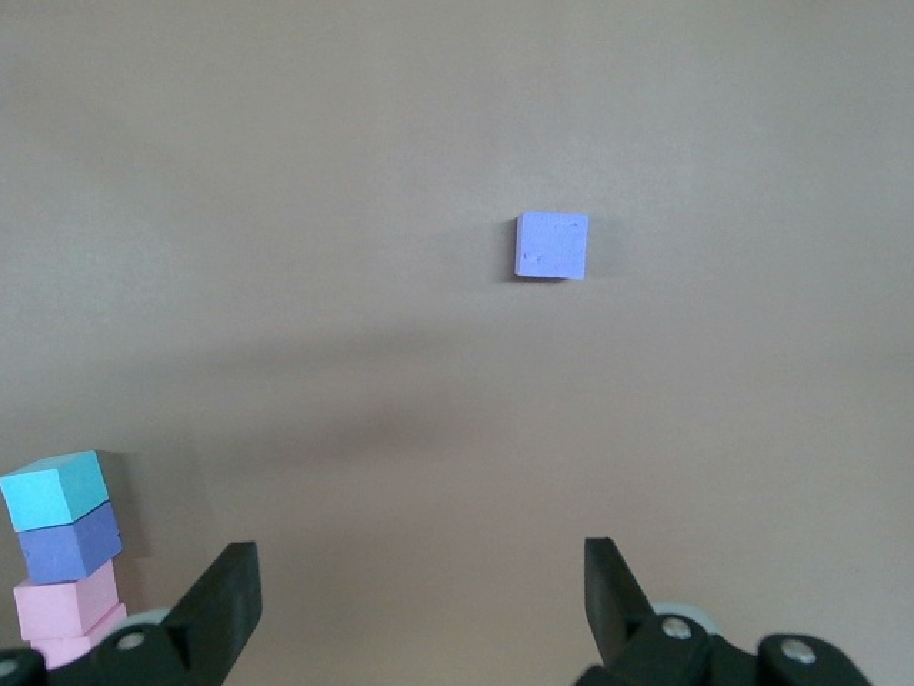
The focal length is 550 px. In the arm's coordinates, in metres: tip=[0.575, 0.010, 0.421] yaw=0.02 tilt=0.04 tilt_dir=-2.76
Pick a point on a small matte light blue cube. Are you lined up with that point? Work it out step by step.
Small matte light blue cube: at (550, 236)
Going straight down, the gripper lands at: (461, 349)
Error right in the image ≈ 0.084 m
Error up in the image ≈ 0.112 m
Image right, in the arm's axes = (cos(yaw), sin(yaw)) = (cos(0.02), sin(0.02)) = (1.000, 0.020)
Image up, in the arm's axes = (-sin(yaw), cos(yaw)) = (-0.020, 1.000)
Move = error right · image right + error up · image up = 0.084 · (1.000, 0.020) + 0.112 · (-0.020, 1.000) = (0.082, 0.114) m
Target = tip + move = (0.575, 0.010) + (0.082, 0.114) = (0.657, 0.124) m
Length of the move = √(0.082² + 0.114²) = 0.140 m
Lined up (within 0.02 m)? 0.140 ≥ 0.02, so no
